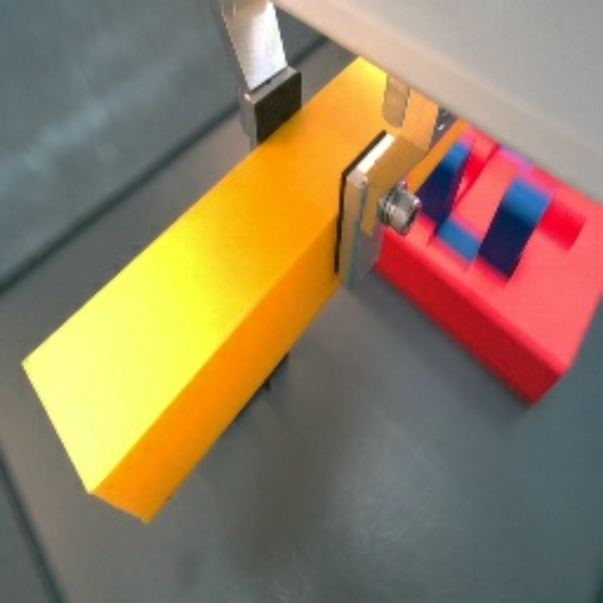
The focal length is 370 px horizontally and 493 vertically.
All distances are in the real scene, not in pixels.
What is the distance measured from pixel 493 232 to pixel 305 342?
0.18 meters

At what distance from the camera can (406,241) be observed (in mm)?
346

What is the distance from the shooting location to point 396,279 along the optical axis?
37.8 cm

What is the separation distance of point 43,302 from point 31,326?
0.074ft

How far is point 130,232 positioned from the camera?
430mm

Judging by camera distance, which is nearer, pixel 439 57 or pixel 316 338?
pixel 439 57

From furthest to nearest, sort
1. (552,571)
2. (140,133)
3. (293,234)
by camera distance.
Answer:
(140,133), (552,571), (293,234)

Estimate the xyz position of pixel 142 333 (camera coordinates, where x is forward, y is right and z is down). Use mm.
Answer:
(103, -43, 7)

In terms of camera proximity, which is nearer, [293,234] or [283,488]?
[293,234]

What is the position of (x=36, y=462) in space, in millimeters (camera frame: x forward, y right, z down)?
(317, -225, 106)

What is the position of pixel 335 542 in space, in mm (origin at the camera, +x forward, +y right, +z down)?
(287, 32, 142)

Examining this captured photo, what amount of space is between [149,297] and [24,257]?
39.6cm

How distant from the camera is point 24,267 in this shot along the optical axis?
40.7cm

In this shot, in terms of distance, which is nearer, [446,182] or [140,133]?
[446,182]

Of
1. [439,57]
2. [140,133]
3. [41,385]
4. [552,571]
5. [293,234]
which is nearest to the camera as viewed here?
[439,57]

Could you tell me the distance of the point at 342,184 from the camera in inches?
4.63

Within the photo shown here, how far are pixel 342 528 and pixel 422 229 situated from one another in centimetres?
21.3

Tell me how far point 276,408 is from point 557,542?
236 mm

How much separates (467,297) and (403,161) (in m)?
0.24

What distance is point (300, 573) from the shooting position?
27.8cm

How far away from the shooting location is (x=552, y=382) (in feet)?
0.98

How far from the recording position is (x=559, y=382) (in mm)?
340

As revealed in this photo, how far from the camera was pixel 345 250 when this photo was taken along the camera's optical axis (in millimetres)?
129
